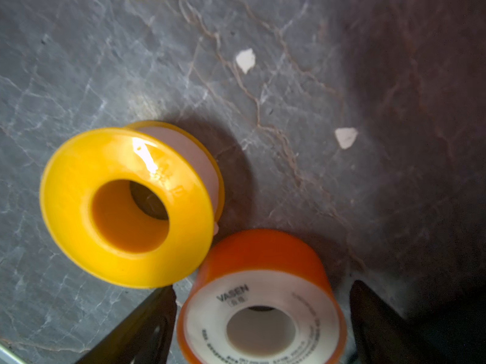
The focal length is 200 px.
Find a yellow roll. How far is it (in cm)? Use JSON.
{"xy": [138, 251], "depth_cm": 7.6}
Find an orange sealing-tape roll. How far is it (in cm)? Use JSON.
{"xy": [284, 305], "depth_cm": 8.3}
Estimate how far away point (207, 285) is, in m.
0.081
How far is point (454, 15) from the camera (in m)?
0.070
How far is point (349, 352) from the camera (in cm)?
12.5
